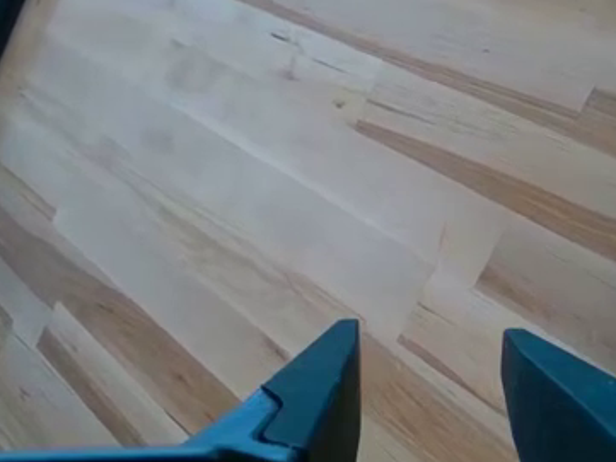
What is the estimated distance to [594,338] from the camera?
0.773ft

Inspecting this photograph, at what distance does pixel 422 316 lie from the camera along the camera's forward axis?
28.8 cm

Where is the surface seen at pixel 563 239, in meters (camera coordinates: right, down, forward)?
(0.122, 0.004, 0.250)

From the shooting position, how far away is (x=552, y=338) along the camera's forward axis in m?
0.25

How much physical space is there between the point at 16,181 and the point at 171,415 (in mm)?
276

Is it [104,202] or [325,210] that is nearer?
[325,210]

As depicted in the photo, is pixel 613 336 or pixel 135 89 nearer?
pixel 613 336

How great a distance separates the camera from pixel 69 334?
0.46 meters

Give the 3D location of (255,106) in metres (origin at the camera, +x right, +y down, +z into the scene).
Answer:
(-0.033, -0.082, 0.379)

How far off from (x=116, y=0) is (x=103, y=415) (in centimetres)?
32.7

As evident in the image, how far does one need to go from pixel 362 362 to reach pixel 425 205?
0.306ft

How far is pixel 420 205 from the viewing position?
0.976 ft

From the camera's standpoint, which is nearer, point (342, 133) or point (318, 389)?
point (318, 389)

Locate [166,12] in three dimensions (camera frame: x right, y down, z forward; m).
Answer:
(-0.105, -0.165, 0.447)

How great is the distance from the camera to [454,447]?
266 mm

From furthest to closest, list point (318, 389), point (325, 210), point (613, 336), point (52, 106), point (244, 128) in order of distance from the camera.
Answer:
point (52, 106), point (244, 128), point (325, 210), point (613, 336), point (318, 389)

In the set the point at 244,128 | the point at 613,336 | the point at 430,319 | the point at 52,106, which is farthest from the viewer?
the point at 52,106

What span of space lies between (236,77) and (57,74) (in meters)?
0.21

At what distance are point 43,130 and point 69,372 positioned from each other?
0.21 m

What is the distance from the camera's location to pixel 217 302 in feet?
1.22

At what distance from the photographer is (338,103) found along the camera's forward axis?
1.115 feet

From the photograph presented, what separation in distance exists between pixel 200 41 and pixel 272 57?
0.233 ft

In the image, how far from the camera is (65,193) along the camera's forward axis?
19.10 inches
